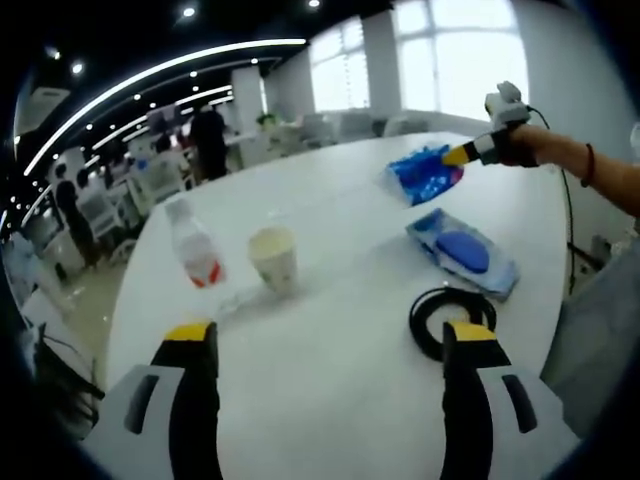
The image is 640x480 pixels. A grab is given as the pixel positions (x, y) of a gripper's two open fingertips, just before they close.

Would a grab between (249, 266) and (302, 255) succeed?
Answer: Yes

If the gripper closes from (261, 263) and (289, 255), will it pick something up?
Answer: No

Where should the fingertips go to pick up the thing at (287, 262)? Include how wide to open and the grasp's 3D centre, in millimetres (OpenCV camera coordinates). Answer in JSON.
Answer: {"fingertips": [[246, 268], [303, 250]], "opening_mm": 85, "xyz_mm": [-74, 34, 287]}

